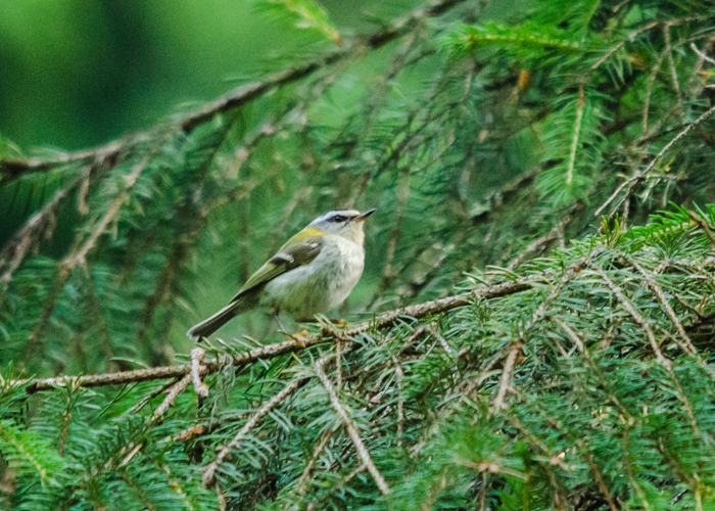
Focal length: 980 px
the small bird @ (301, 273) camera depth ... 15.8 inches.
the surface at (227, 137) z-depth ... 15.5 inches.
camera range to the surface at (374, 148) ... 14.1 inches.
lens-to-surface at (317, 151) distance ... 15.4 inches.
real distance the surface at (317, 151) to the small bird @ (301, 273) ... 2.0 inches.
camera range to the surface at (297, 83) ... 15.4 inches.
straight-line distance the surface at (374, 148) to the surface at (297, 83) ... 2.1 inches.
